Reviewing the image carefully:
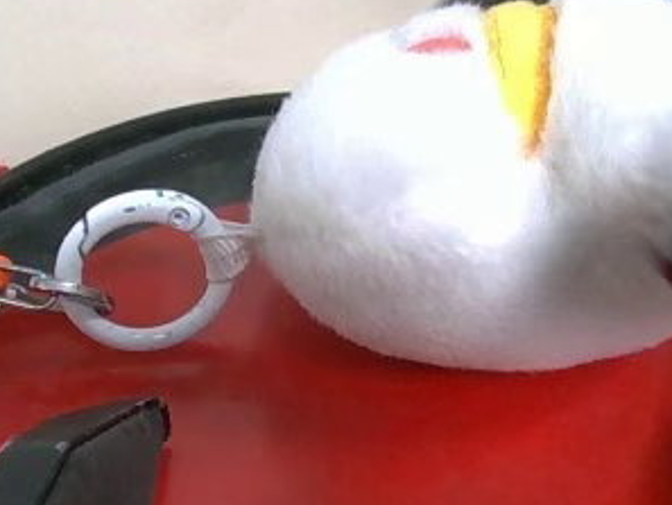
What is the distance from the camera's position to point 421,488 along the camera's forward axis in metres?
0.101

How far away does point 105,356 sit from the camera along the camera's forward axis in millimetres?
113

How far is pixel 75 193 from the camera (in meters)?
0.133

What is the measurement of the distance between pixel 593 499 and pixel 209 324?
52mm

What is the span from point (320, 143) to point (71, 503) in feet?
0.151

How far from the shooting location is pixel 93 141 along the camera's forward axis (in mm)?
142

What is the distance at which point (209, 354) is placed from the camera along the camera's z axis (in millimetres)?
112

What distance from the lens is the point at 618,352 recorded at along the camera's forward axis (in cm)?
9.8

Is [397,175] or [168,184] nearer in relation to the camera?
[397,175]

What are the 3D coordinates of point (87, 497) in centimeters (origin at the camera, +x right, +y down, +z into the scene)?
(-2.2, 2.1, 7.7)

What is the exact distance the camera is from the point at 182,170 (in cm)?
14.4

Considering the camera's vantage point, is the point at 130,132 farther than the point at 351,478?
Yes

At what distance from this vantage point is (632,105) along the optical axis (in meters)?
0.088

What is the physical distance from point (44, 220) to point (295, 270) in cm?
4.6

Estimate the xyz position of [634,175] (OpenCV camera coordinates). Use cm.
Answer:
(2.9, -0.7, 8.7)

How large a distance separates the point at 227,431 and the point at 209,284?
2.0 cm
